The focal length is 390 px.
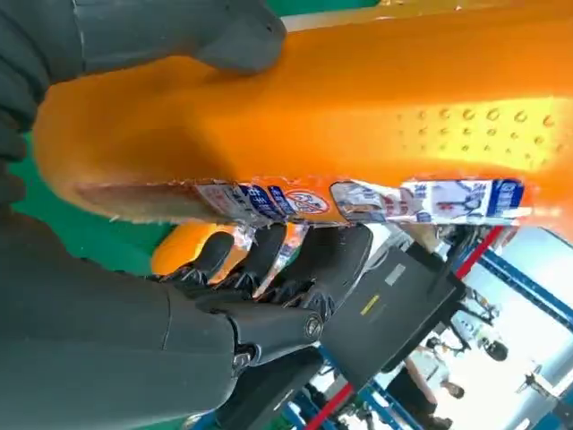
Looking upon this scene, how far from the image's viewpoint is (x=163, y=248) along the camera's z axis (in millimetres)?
392

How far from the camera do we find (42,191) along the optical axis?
10.94 inches

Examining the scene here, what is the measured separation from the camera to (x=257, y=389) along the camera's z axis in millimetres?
884

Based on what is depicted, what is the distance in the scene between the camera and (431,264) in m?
1.020

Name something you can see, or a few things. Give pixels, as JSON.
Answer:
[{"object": "label", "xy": [410, 199]}]

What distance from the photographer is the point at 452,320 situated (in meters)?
3.508

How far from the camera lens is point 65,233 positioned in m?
0.314
